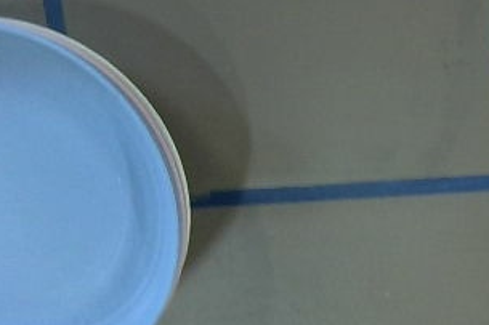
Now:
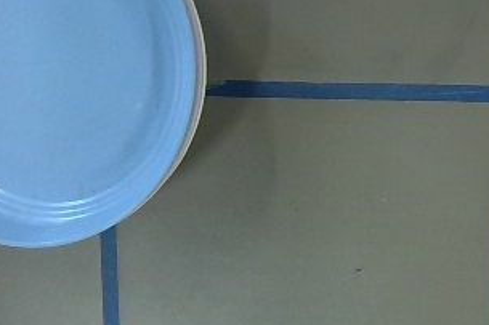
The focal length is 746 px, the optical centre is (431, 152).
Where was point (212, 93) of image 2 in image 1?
[198, 206]
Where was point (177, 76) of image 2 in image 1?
[159, 206]
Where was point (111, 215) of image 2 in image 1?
out of view
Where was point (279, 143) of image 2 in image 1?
[274, 248]
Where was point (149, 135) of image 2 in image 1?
[139, 259]
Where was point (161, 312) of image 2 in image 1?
out of view
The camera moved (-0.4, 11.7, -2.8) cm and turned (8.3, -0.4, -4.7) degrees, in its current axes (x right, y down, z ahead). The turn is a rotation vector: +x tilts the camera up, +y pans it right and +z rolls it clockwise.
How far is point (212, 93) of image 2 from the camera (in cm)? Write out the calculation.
Match in image 1: (198, 206)
Lens distortion: small
Corrected for the turn = (198, 206) rotated by (-8.3, 0.4, 4.7) degrees = (191, 297)
Disparity in y = 297 - 93 = 204 px
Pixels from centre = 297 - 152 = 145 px
Depth = (focal length × move down - pixels from centre × move ahead) / disparity = (746 × 11.7 - 145 × (-2.8)) / 204 = (8728.2 - (-406)) / 204 = 9134.2 / 204 = 44.8 cm
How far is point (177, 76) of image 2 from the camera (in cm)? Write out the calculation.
Match in image 1: (159, 206)
Lens distortion: small
Corrected for the turn = (159, 206) rotated by (-8.3, 0.4, 4.7) degrees = (152, 293)
Disparity in y = 293 - 76 = 217 px
Pixels from centre = 293 - 152 = 141 px
Depth = (focal length × move down - pixels from centre × move ahead) / disparity = (746 × 11.7 - 141 × (-2.8)) / 217 = (8728.2 - (-394.8)) / 217 = 9123 / 217 = 42.0 cm
